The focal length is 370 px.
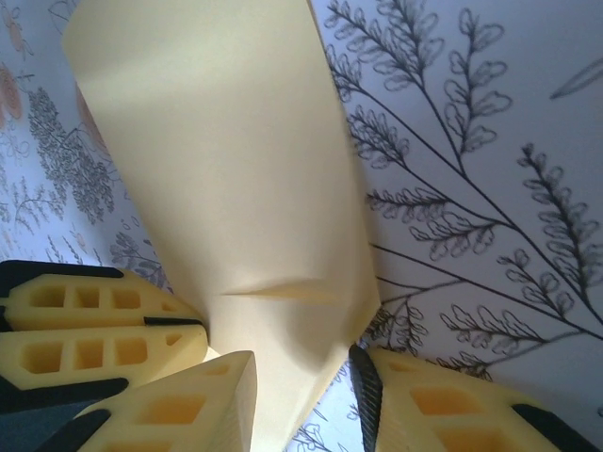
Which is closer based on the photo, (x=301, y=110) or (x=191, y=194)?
(x=301, y=110)

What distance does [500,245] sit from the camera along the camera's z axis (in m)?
0.07

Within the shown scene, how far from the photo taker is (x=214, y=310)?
13.3cm

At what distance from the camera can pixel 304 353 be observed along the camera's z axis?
10.9cm

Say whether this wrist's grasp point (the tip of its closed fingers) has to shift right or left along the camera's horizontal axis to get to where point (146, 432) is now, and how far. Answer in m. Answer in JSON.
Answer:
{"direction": "left", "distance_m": 0.026}

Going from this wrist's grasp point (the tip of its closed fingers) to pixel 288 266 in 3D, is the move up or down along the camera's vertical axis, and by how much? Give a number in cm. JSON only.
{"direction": "up", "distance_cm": 2.4}

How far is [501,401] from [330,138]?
2.39 inches

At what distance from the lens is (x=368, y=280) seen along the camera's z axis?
0.285 ft

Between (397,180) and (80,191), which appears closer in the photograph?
(397,180)

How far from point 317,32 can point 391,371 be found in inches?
2.84

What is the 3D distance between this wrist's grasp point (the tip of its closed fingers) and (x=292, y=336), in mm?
17

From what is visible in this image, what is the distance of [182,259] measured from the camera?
137 mm

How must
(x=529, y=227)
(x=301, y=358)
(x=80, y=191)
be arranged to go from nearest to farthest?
(x=529, y=227) < (x=301, y=358) < (x=80, y=191)

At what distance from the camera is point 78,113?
15.6cm

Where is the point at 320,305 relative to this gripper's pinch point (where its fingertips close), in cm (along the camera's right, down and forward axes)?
(0.3, -1.4, 0.6)

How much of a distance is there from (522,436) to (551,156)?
4.3cm

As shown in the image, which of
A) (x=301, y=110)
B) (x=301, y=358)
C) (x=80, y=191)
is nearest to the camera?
(x=301, y=110)

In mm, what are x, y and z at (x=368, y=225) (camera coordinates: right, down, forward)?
(14, 0, 83)

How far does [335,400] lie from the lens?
109 mm

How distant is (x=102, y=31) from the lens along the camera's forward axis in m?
0.12

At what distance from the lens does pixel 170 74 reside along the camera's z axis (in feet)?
0.36

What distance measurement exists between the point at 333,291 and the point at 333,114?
0.04 metres

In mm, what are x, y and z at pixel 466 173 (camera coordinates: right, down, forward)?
(29, -9, 66)

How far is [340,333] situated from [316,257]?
0.02m

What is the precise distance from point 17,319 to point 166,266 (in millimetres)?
50

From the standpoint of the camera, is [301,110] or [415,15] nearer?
[415,15]

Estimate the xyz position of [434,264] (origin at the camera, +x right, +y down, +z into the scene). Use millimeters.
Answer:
(27, 8, 76)
